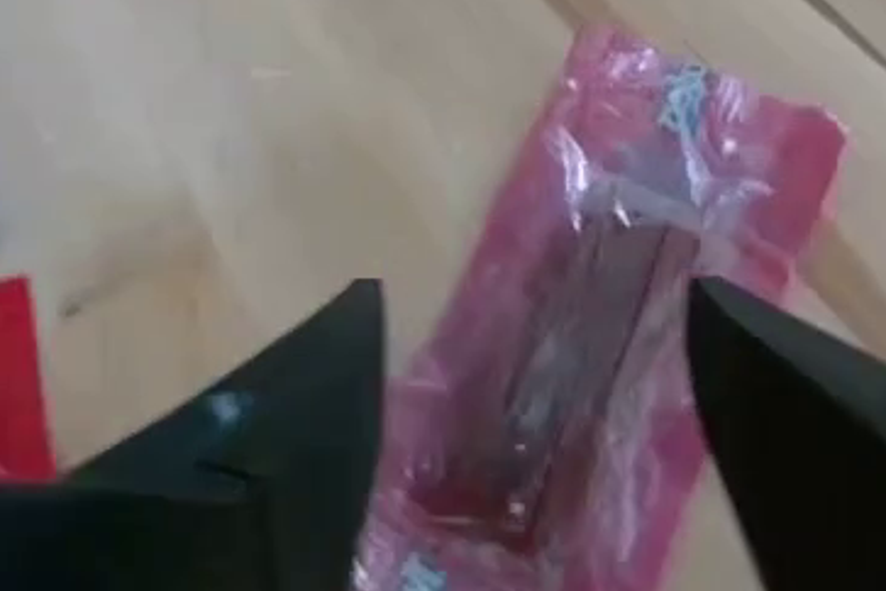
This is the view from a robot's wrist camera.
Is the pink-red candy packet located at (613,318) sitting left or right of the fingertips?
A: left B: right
B

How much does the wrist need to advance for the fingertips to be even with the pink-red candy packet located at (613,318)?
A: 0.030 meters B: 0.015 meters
A

